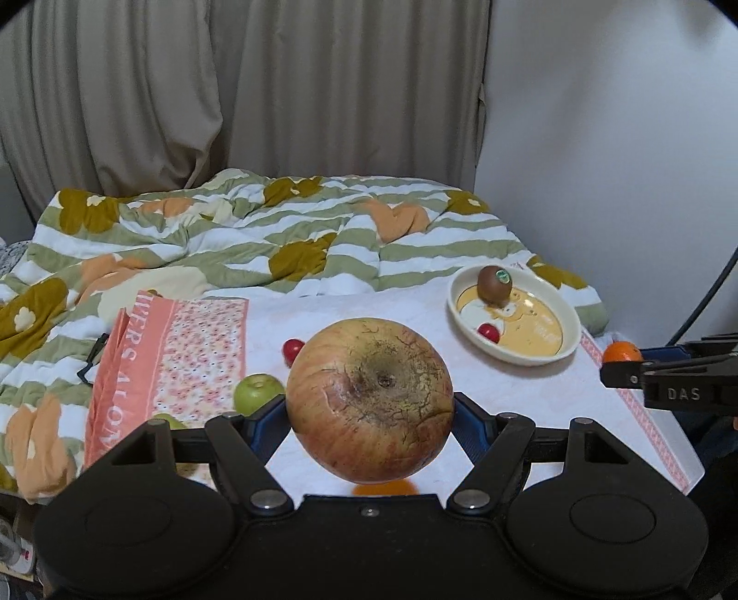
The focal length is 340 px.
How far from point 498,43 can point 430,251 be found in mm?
1002

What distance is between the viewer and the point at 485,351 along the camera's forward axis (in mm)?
414

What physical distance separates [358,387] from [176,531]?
80 mm

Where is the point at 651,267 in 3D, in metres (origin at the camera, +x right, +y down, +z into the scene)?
(0.751, -0.144, 0.683)

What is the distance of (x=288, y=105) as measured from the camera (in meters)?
1.172

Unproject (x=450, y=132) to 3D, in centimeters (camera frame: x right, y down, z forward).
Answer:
(37.1, -87.2, 138.7)

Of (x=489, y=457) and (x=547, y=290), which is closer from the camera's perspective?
(x=489, y=457)

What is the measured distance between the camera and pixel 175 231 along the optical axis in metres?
0.860

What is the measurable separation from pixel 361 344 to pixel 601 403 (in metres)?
0.387

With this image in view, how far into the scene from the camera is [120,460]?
0.069 m

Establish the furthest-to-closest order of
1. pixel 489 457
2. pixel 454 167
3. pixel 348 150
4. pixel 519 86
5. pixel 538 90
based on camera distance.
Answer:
1. pixel 454 167
2. pixel 348 150
3. pixel 519 86
4. pixel 538 90
5. pixel 489 457

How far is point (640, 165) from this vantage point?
63.4 centimetres

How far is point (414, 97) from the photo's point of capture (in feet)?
4.132

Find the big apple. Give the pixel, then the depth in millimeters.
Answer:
(369, 399), 117 millimeters

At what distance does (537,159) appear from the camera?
1.029 meters

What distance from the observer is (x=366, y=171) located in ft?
4.773

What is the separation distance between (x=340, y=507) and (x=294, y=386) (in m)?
0.069

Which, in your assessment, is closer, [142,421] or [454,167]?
[142,421]
